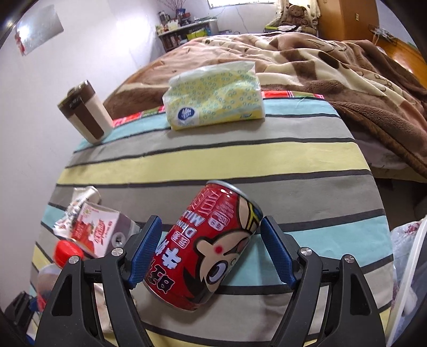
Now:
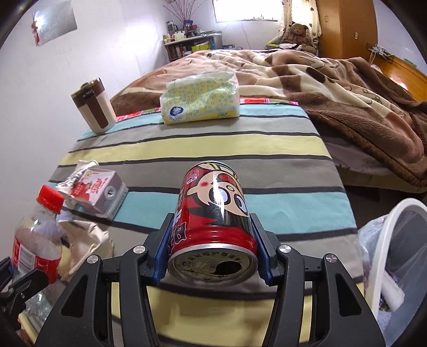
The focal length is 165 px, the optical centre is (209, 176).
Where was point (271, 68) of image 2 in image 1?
[279, 53]
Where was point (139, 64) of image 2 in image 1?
[134, 58]
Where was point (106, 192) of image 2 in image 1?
[114, 241]
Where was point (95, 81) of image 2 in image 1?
[83, 84]
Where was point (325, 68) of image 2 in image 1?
[335, 52]
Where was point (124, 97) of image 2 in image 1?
[121, 96]
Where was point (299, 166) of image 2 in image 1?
[342, 187]
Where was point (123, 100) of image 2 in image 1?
[120, 99]
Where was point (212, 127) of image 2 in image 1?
[233, 133]
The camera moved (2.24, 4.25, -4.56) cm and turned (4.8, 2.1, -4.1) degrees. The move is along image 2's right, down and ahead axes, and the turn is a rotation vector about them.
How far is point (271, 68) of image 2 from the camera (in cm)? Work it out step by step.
Match in image 1: (279, 53)
Lens distortion: too large to triangulate
Estimated depth ≈ 53.9 cm
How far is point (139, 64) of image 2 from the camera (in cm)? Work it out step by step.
Match in image 1: (134, 58)
Lens distortion: too large to triangulate
Estimated depth ≈ 137.5 cm
